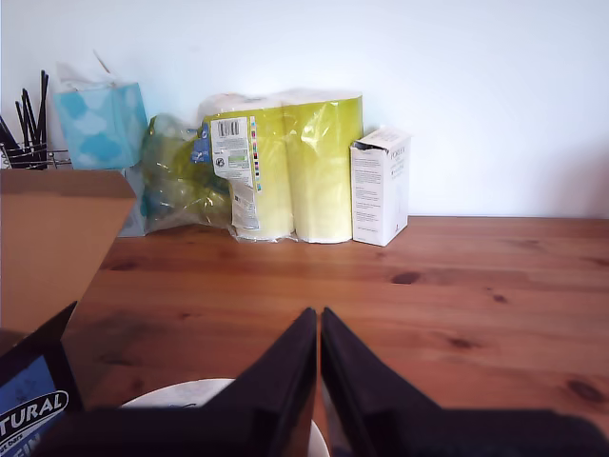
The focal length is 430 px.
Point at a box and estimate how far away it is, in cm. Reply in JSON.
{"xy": [382, 154], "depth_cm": 58.1}
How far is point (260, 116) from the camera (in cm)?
59.6
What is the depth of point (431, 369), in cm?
39.3
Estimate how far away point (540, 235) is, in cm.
63.3
